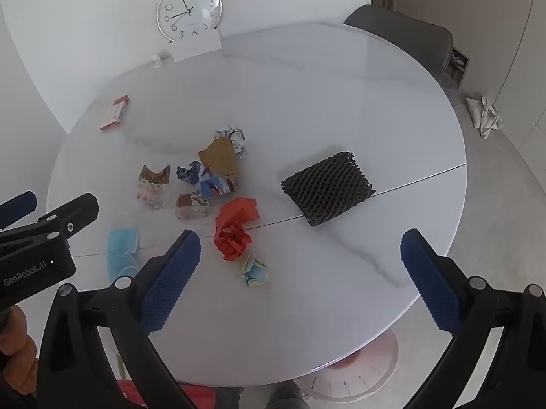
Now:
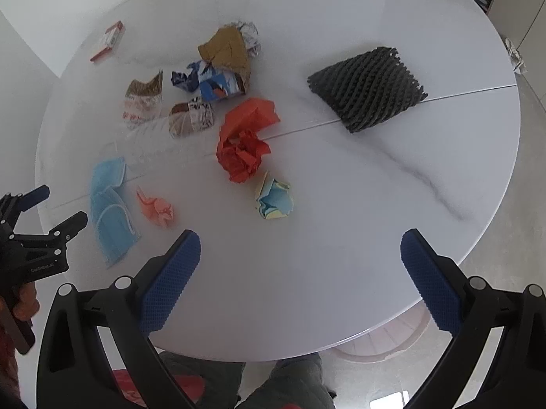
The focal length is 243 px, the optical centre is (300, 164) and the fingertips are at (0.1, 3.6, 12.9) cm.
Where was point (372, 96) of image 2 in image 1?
[328, 197]
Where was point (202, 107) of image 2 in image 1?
[202, 200]
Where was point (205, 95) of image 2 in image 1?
[204, 192]
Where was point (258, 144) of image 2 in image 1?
[243, 235]
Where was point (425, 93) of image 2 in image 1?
[373, 190]
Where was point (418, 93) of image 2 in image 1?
[367, 190]
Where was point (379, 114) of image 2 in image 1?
[333, 211]
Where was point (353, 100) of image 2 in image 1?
[313, 201]
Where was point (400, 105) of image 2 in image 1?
[350, 202]
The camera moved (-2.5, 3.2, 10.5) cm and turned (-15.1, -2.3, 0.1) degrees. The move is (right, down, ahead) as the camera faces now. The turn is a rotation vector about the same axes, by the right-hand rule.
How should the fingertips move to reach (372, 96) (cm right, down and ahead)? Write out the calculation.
Match in image 1: (328, 197)
Lens distortion: too large to triangulate
Depth ≈ 26.8 cm
Right of the camera ≈ 8.4 cm
Down from the camera ≈ -7.9 cm
Offset = (right, down, depth) - fingertips = (8.4, -7.9, 26.8) - (0.1, 3.6, 12.9) = (8.3, -11.5, 13.9) cm
Between the fingers? no
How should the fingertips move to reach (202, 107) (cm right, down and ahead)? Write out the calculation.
Match in image 1: (202, 200)
Lens distortion: too large to triangulate
Depth ≈ 29.3 cm
Right of the camera ≈ -12.8 cm
Down from the camera ≈ -7.5 cm
Offset = (right, down, depth) - fingertips = (-12.8, -7.5, 29.3) - (0.1, 3.6, 12.9) = (-12.9, -11.1, 16.4) cm
Between the fingers? no
